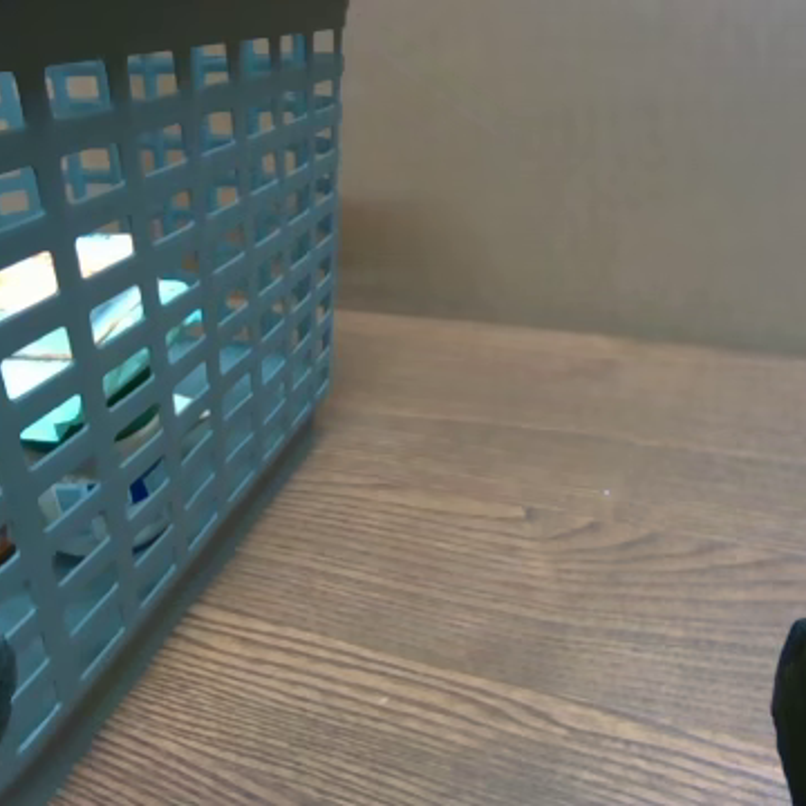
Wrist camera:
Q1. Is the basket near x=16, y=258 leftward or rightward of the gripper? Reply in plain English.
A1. The basket? left.

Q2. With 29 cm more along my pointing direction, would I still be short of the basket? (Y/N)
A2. N

